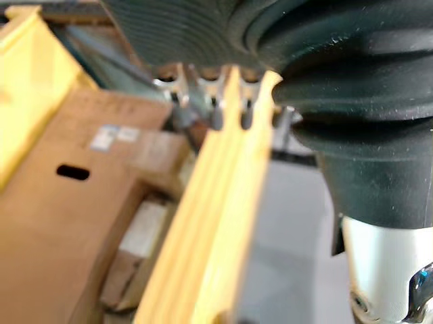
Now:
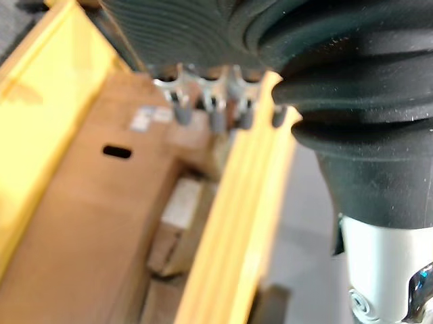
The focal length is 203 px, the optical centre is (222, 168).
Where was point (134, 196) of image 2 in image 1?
[88, 221]
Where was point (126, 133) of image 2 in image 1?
[85, 153]
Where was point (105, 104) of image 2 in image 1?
[64, 120]
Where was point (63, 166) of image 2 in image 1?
[9, 187]
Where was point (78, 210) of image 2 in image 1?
[23, 239]
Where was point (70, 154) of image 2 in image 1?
[19, 174]
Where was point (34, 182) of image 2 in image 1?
out of view
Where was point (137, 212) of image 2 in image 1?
[90, 240]
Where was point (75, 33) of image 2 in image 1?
[35, 47]
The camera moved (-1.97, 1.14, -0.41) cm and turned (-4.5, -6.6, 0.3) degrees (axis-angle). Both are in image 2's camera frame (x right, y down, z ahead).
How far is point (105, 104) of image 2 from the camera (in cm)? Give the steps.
In image 1: (64, 120)
Lens distortion: small
Without the rotation = (64, 120) rotated by (4.5, 6.6, -0.3) degrees = (96, 108)
Parallax in x = 96 - 105 = -9 px, too small to triangulate
Estimated depth ~ 47.8 cm
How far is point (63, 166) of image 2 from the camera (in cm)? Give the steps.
In image 1: (9, 187)
Lens distortion: small
Without the rotation = (9, 187) rotated by (4.5, 6.6, -0.3) degrees = (54, 171)
Parallax in x = 54 - 63 = -9 px, too small to triangulate
Estimated depth ~ 44.7 cm
